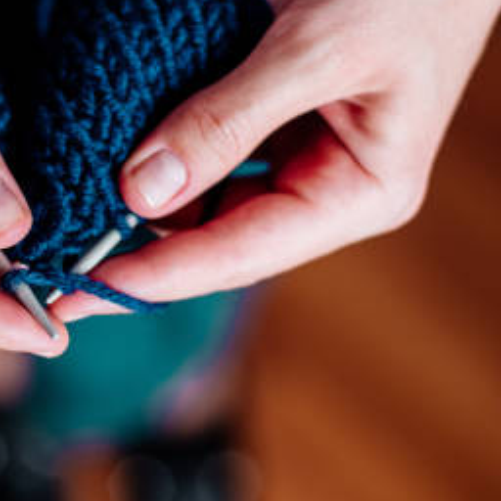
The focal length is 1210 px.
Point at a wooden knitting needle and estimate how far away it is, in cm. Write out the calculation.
Location: (96, 253)
Edge pixels: (45, 302), (136, 216)
Span in the image = √((136 - 45)² + (302 - 216)²) = 125 px
Actual span ≈ 3.9 cm
Depth = focal length · actual span / span in the image = 1210 · 3.9 / 125 = 37.8 cm
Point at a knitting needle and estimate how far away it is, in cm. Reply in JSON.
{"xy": [24, 294], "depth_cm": 37.1}
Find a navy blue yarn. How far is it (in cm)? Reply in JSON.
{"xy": [73, 30], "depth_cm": 37.6}
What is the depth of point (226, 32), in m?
0.374
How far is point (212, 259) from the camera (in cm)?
38.5
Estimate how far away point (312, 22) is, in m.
0.368
